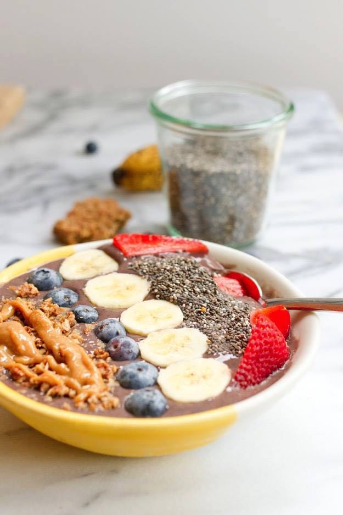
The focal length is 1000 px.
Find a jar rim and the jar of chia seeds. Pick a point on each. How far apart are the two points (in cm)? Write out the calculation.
Jar rim: at (224, 87), depth: about 66.0 cm
Jar of chia seeds: at (220, 156), depth: about 58.4 cm
Difference across the image: about 5.4 cm
Depth difference = 66.0 - 58.4 = 7.6 cm
Straight-line distance = sqrt(difference across the image^2 + depth difference^2) = sqrt(5.4^2 + 7.6^2) = 9.3 cm
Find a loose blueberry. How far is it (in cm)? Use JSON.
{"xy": [146, 403], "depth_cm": 39.9}
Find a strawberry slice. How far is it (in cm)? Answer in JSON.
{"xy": [156, 244], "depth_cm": 50.6}
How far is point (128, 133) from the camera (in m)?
0.772
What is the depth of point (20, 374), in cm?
41.8
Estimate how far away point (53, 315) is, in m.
0.456
